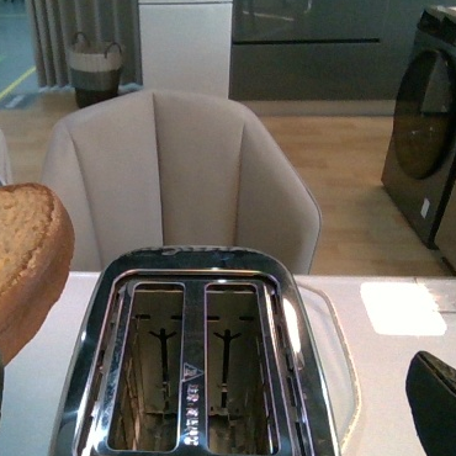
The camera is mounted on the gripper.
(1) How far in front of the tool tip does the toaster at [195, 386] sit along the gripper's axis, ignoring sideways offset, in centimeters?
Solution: ~13.2 centimeters
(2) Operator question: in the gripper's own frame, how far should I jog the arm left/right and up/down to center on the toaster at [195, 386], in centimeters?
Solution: right: 1.0 centimeters, down: 13.7 centimeters
